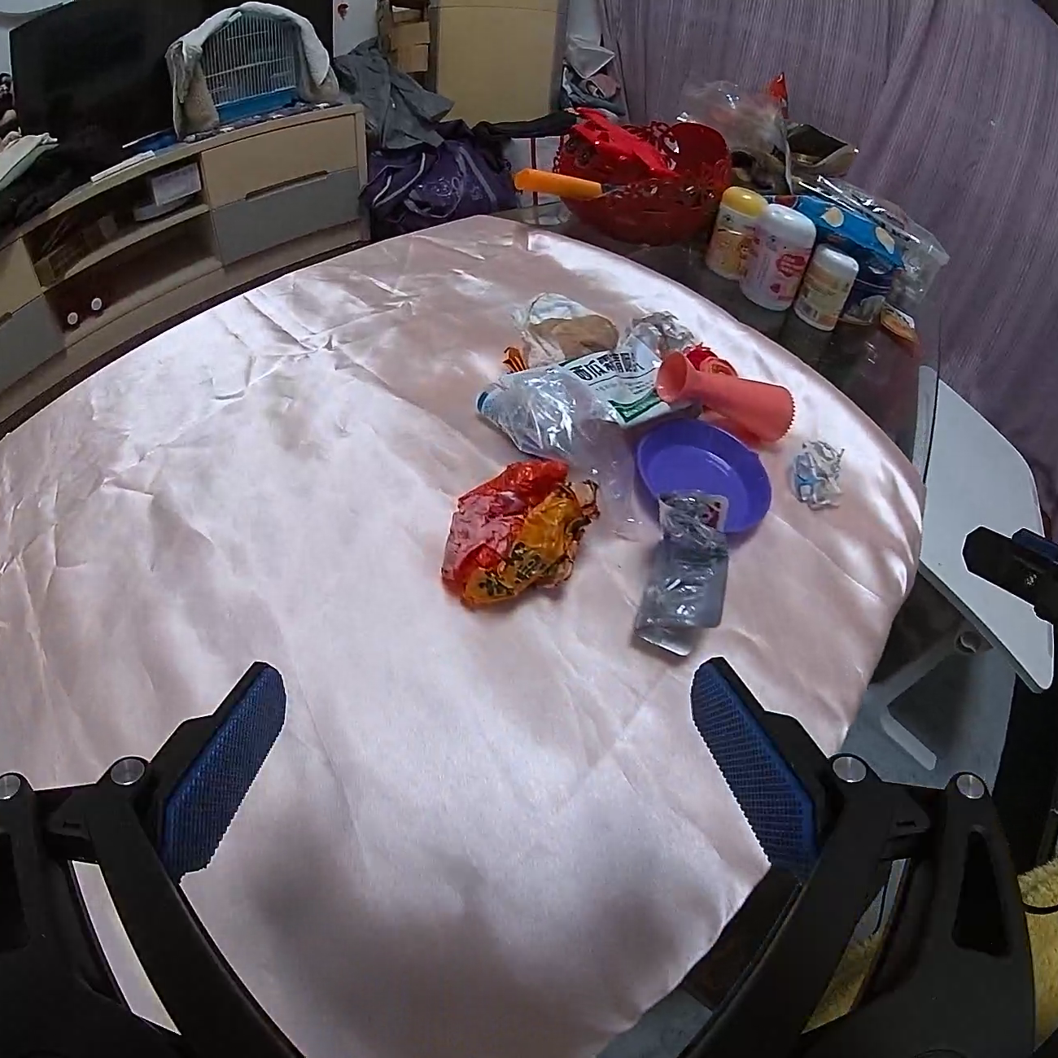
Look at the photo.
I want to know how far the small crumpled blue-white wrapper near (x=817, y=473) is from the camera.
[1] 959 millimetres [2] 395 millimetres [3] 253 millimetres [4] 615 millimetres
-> 3
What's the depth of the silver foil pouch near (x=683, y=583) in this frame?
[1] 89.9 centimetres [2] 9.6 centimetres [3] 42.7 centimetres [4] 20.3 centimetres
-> 4
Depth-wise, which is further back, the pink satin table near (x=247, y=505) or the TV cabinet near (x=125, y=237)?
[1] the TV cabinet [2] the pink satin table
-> 1
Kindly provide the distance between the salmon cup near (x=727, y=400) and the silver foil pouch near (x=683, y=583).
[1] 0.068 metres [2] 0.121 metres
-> 2
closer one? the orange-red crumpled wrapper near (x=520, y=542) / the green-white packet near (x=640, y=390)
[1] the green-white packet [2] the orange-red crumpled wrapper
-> 2
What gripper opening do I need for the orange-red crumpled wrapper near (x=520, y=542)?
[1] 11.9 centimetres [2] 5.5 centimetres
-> 2
